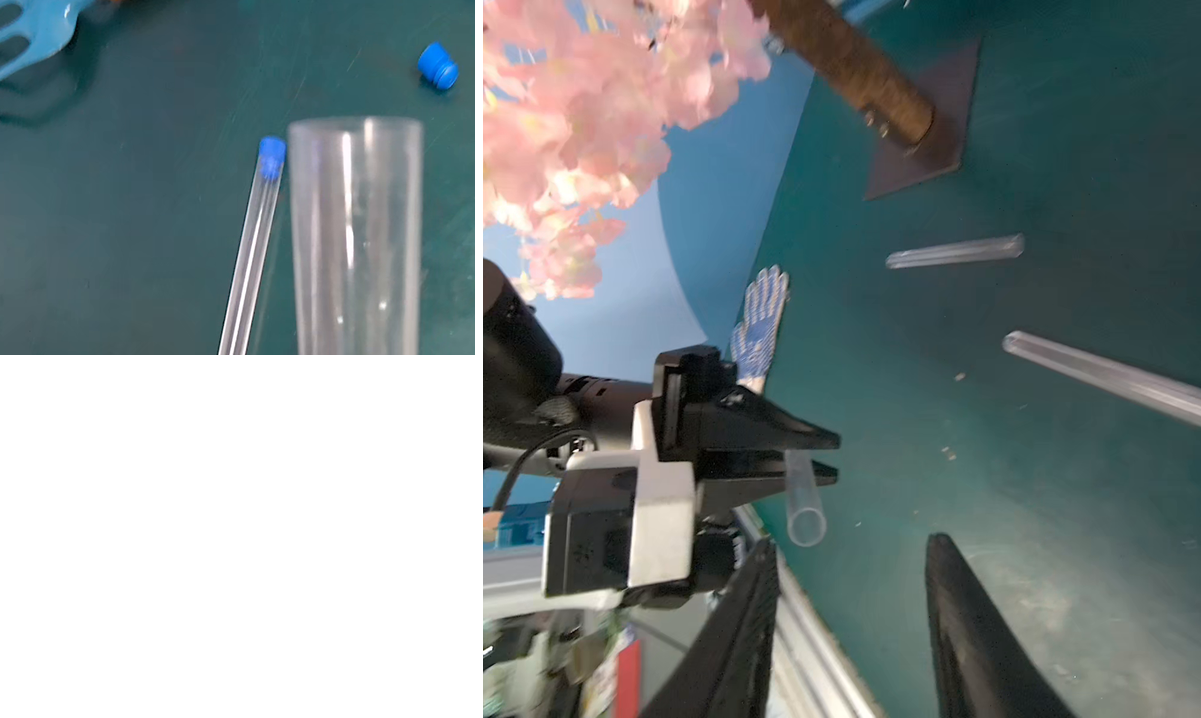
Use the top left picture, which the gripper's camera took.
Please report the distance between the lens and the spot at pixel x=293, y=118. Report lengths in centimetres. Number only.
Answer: 28.8
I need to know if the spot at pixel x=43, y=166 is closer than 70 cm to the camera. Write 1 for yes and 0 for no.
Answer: 1
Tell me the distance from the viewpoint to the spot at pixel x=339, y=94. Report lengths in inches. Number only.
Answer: 11.1
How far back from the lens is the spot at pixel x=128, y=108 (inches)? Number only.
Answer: 13.7
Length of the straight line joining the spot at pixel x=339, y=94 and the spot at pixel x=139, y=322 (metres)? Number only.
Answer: 0.175
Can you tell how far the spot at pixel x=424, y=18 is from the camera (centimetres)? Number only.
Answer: 27.8
